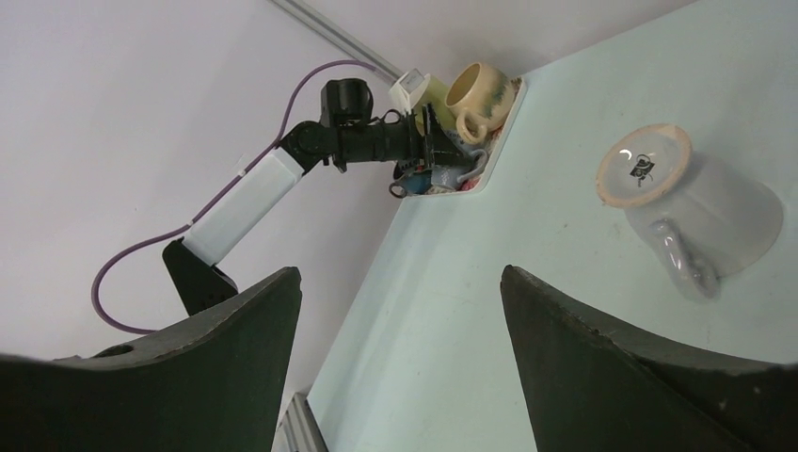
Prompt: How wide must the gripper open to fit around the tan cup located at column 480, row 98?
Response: 101 millimeters

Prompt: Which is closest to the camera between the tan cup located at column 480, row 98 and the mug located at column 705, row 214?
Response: The mug

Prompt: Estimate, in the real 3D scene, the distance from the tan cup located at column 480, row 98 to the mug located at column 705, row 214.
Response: 401 millimeters

